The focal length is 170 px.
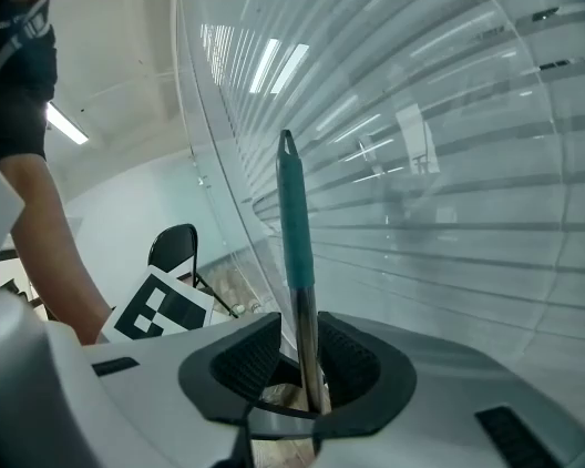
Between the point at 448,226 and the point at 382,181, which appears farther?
the point at 382,181

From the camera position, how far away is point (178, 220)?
9.596 feet

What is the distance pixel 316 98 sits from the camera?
13.1cm

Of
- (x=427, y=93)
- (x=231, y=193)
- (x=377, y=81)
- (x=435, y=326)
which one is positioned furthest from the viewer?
(x=231, y=193)

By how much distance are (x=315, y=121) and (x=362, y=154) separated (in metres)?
0.07

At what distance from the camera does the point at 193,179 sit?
10.079 ft

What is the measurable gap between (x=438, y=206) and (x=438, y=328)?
111 millimetres

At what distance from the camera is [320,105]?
13.1 cm

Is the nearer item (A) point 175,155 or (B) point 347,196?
(B) point 347,196

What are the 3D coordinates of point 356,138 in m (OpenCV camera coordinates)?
(0.050, -0.077, 0.117)

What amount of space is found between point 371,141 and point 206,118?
54.7 centimetres

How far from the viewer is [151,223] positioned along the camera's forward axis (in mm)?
2667

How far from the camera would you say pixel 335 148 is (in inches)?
5.54

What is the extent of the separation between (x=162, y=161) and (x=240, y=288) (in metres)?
3.04

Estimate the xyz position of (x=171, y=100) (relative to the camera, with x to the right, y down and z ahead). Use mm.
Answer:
(-2366, -2525, 2289)

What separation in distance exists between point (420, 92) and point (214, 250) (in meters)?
3.59

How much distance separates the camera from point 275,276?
50.5 centimetres

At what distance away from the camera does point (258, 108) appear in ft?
0.77

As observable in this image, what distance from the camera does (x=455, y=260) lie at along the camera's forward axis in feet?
0.27

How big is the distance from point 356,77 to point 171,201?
3.72m

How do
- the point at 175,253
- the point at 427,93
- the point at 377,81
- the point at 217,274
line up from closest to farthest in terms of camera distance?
the point at 427,93, the point at 377,81, the point at 175,253, the point at 217,274

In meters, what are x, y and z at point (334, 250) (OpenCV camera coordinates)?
(0.053, 0.021, 0.208)

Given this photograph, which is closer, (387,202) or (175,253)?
(387,202)
